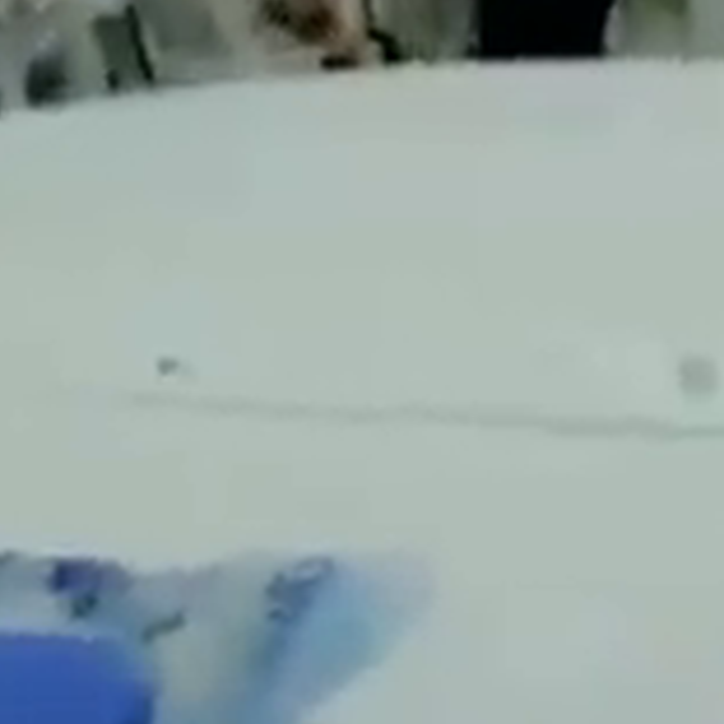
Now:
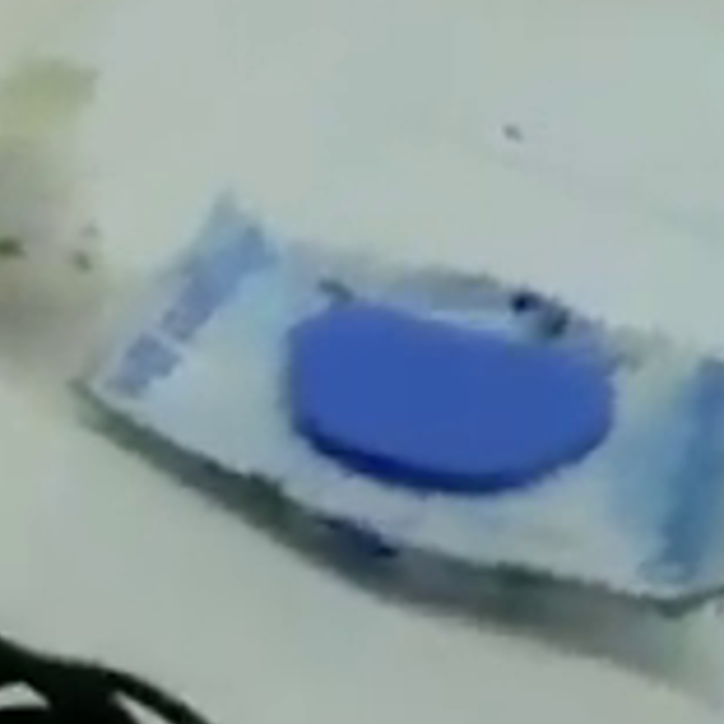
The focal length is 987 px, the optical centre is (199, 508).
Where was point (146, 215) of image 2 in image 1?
out of view
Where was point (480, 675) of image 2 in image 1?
out of view
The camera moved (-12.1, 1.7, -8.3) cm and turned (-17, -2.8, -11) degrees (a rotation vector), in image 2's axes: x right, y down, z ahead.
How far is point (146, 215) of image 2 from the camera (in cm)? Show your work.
Match in image 1: out of view, so can't triangulate
Depth: about 40.8 cm
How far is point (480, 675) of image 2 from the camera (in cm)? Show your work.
Match in image 1: out of view, so can't triangulate
Depth: about 25.1 cm
